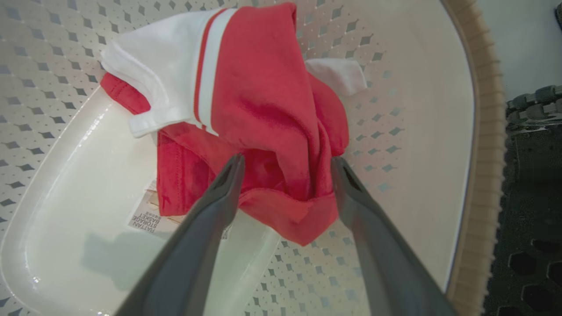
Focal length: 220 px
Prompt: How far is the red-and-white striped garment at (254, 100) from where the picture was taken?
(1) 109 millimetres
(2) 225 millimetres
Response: (1)

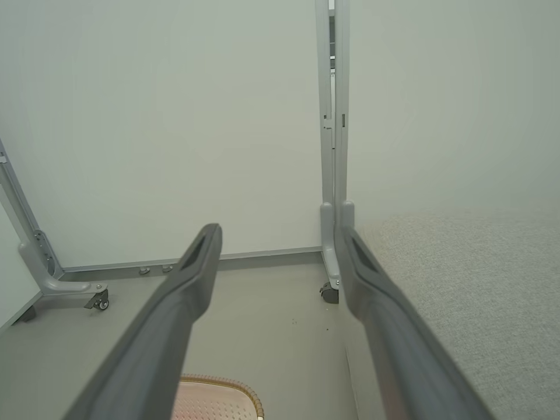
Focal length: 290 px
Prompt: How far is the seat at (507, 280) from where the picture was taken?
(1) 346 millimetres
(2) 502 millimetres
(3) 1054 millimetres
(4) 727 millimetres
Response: (1)

